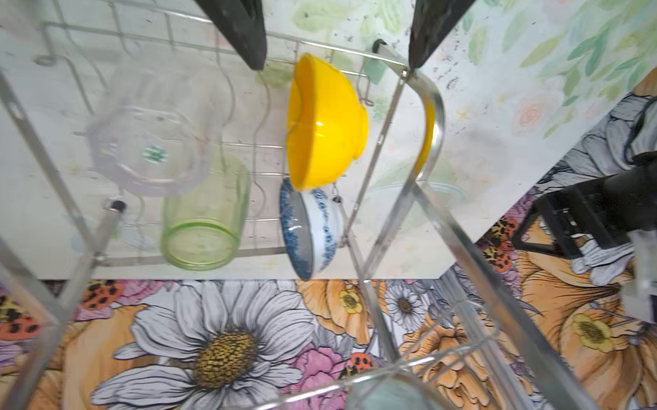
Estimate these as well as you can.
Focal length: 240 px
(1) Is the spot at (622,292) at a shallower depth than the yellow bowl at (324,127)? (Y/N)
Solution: N
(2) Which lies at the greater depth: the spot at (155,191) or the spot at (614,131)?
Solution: The spot at (614,131)
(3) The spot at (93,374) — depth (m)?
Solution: 0.372m
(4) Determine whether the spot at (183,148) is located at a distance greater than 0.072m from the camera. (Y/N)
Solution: Y
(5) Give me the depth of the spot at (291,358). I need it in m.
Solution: 0.479m
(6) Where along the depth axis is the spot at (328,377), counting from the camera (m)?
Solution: 0.480m
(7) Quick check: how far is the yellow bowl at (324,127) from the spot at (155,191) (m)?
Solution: 0.125m
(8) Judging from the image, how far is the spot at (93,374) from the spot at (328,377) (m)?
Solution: 0.361m
